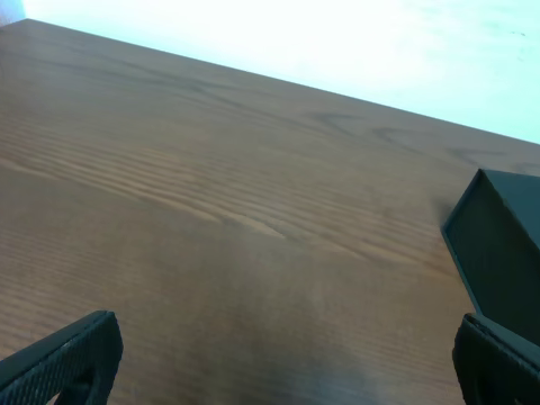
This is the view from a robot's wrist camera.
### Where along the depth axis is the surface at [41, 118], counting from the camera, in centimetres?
The camera is 41.4 centimetres from the surface at [41, 118].

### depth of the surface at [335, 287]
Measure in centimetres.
The surface at [335, 287] sits about 29.5 centimetres away.

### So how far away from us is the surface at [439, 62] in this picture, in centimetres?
The depth is 56.8 centimetres.

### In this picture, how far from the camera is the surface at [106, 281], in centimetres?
Estimated at 27.0 centimetres.

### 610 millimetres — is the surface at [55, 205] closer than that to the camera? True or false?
True.

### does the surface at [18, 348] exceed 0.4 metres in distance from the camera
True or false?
False.

